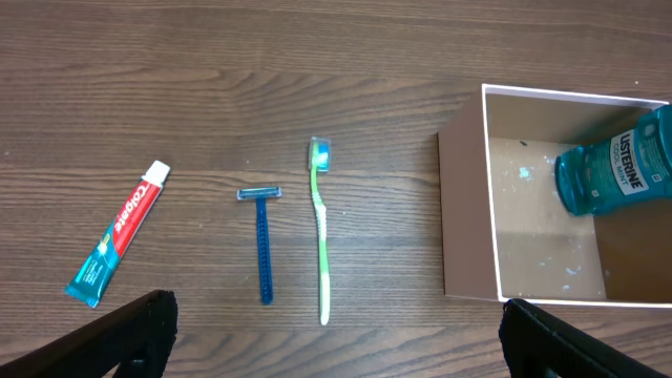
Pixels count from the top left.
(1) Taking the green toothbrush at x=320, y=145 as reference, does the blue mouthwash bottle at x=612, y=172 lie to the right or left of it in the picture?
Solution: Right.
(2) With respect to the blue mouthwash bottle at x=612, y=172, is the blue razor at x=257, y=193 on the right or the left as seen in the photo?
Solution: Left.
